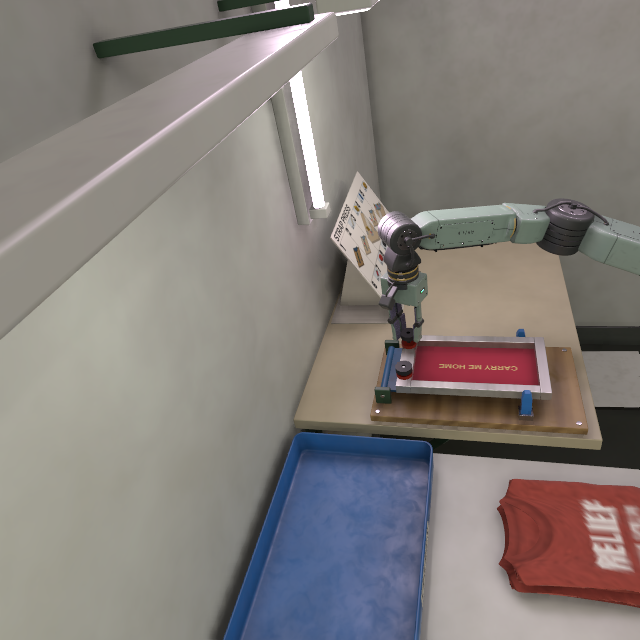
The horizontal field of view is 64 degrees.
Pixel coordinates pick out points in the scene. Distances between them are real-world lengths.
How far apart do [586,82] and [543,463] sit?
4.627 ft

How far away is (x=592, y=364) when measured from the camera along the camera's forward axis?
2.247m

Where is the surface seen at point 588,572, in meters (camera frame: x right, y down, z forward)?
(0.414, 0.390, 0.791)

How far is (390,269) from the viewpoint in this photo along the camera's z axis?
1.037m

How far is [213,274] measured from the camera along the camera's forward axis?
797 millimetres

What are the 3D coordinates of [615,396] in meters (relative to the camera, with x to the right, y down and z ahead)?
(1.202, 0.311, 2.085)

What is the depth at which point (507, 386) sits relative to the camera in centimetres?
101.3

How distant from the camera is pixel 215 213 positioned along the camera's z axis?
2.630ft

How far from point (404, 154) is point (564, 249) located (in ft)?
3.728

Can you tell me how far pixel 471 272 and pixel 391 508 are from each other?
0.777 meters

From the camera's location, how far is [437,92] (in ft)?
6.184

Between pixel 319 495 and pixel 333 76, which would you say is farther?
pixel 333 76

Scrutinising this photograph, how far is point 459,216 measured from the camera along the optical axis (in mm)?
1000

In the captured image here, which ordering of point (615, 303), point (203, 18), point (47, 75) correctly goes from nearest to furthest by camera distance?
point (47, 75) < point (203, 18) < point (615, 303)

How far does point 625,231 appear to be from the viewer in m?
1.009

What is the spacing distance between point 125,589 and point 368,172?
1657 millimetres

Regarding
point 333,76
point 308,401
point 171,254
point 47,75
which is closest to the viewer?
point 47,75

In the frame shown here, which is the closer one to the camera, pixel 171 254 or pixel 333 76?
pixel 171 254

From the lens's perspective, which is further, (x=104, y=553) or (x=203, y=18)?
(x=203, y=18)

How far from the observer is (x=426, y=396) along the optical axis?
3.630 ft

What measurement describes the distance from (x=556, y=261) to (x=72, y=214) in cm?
149.4

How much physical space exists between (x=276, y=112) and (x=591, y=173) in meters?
1.438

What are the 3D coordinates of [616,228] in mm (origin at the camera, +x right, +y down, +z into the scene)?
(587, -181, 1015)
